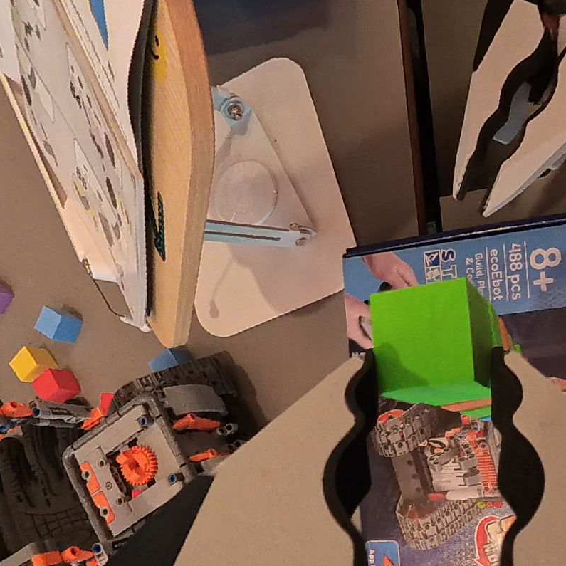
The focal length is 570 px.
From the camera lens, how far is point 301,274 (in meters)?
0.541

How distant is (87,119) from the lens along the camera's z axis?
13.54 inches

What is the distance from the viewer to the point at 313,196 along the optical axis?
1.812 ft

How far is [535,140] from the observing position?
0.301m

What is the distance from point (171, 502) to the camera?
9.0 cm

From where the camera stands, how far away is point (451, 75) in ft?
1.698

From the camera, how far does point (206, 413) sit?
0.485m

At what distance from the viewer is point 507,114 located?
32.5 cm

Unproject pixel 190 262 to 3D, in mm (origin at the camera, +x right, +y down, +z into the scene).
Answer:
(-39, -6, 299)

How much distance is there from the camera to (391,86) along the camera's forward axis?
0.542 meters
